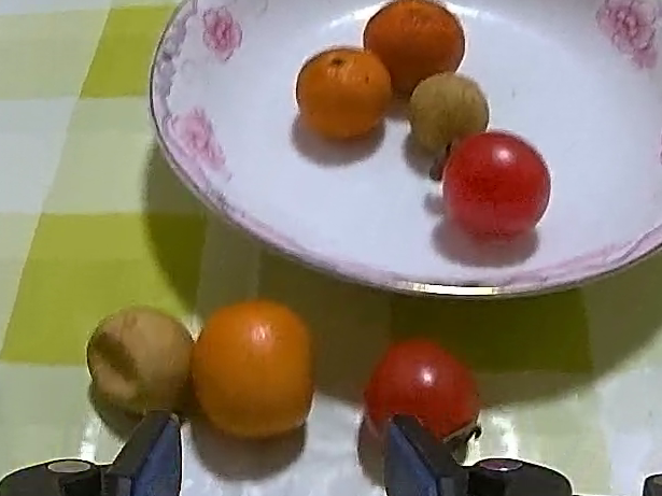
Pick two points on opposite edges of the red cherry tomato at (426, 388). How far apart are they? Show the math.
Actual size ~ 2.6 cm
Opposite edges: (369, 379), (478, 397)
Size in the image = sqrt((478 - 369)**2 + (397 - 379)**2) = 110 px
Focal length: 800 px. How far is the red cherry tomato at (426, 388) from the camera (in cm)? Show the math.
Distance = focal length * actual size / size in the image = 800 * 2.6 / 110 = 18.9 cm
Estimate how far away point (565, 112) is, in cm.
25.8
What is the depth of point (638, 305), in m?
0.22
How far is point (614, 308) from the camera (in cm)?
21.6
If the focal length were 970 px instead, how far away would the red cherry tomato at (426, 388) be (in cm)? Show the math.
Distance = focal length * actual size / size in the image = 970 * 2.6 / 110 = 22.9 cm
